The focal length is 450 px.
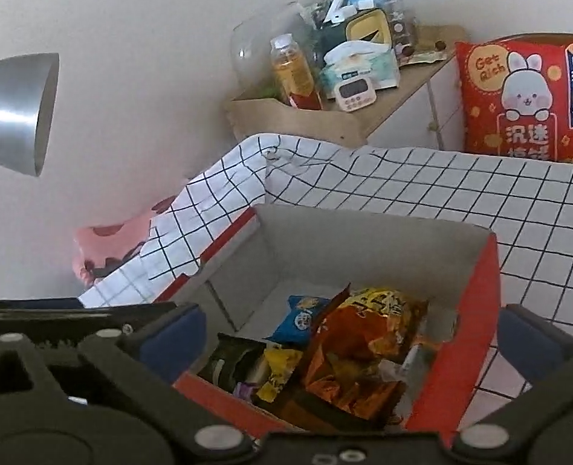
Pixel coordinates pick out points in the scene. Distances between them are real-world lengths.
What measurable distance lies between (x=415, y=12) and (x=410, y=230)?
982mm

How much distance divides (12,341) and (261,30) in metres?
0.89

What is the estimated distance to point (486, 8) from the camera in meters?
0.98

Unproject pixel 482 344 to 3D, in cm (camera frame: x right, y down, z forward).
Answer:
(15.9, 9.6, 34.1)

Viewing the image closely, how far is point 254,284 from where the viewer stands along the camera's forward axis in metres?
0.52

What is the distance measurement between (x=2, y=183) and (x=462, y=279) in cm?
69.9

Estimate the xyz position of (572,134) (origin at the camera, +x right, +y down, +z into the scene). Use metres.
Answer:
(0.672, -0.228, 0.894)

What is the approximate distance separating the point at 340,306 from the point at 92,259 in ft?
1.57

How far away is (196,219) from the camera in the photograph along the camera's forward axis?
2.289ft

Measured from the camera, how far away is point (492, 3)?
0.96 m

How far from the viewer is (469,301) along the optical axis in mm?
301

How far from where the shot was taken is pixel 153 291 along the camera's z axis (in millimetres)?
611

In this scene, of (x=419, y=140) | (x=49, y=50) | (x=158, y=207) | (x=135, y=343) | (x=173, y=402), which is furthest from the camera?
(x=419, y=140)

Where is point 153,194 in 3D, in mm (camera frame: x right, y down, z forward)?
(-266, -72, 865)

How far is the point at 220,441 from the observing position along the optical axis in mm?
58

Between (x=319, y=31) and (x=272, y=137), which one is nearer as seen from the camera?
(x=272, y=137)

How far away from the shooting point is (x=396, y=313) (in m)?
0.37

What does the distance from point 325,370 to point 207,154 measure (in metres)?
0.70

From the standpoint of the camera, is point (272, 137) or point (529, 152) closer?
point (272, 137)

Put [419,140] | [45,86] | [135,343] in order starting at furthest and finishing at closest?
[419,140], [45,86], [135,343]

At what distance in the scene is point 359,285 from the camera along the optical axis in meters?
0.48

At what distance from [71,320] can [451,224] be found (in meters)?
0.31

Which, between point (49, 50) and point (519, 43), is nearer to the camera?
point (49, 50)
